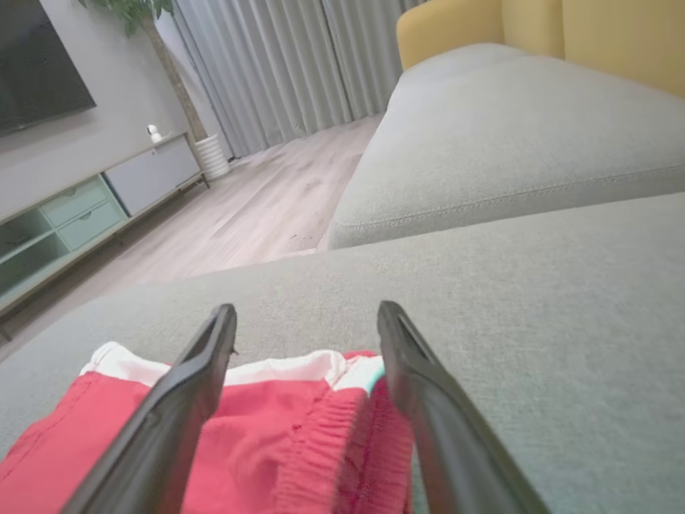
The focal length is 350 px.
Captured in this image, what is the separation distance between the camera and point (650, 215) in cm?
28.5

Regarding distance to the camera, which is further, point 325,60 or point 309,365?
point 325,60

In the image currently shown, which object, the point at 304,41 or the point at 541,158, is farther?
the point at 304,41

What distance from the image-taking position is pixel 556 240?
0.937ft

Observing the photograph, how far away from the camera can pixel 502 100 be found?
2.543ft

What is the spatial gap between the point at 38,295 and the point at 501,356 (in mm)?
2417

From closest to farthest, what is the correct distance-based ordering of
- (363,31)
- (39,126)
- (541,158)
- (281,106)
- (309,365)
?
(309,365) < (541,158) < (39,126) < (363,31) < (281,106)

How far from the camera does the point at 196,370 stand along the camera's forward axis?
0.076 meters

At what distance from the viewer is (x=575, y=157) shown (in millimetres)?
477

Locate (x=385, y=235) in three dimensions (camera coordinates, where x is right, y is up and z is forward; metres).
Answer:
(0.061, 0.031, 0.528)

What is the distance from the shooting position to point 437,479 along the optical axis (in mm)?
65

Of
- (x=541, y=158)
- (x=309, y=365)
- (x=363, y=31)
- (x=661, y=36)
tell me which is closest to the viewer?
(x=309, y=365)

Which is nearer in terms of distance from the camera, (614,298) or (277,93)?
(614,298)

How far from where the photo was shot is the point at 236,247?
62.42 inches

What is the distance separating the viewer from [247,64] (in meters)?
3.464

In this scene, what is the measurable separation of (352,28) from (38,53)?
7.799ft

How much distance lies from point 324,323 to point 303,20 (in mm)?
3656

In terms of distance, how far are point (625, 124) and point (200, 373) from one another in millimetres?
631

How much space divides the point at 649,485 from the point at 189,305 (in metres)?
0.391

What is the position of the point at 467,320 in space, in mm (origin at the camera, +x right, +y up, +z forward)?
(77, -40, 225)

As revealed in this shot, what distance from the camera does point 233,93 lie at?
361.5 centimetres

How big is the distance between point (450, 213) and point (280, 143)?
355.8 cm

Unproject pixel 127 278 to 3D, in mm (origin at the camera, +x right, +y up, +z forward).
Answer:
(-1094, -107, 1679)
